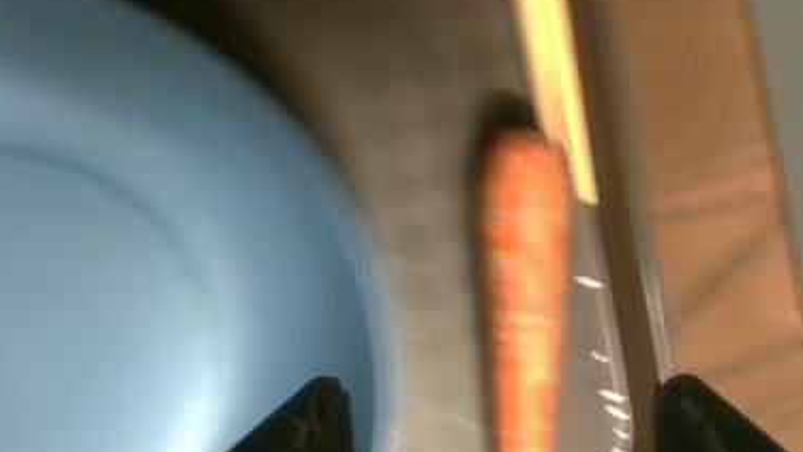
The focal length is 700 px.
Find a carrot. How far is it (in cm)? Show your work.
Location: (523, 221)
Edge pixels: (489, 324), (564, 324)
Apparent size = 564 − 489 = 75 px
Actual size ≈ 2.4 cm
Distance from the camera = focal length × actual size ÷ apparent size = 700 × 2.4 ÷ 75 = 22.4 cm
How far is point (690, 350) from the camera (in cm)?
26.9
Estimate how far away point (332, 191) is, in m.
0.210
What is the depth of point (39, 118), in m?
0.179
